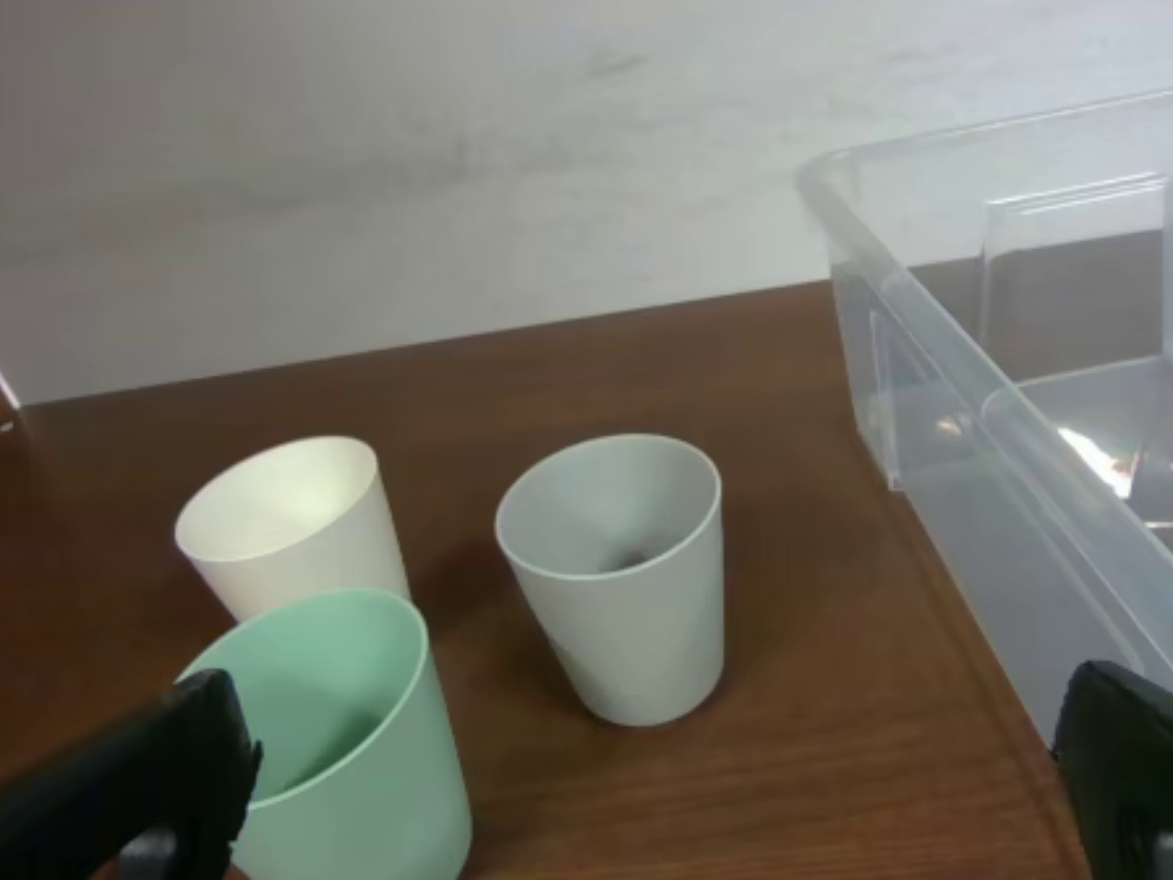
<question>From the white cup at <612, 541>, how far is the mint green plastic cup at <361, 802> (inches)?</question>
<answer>around 5.5in</answer>
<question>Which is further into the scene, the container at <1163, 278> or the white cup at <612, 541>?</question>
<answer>the container</answer>
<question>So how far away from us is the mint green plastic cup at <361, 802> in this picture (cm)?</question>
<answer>around 21.4cm</answer>
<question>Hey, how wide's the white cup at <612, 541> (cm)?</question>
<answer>around 6.4cm</answer>
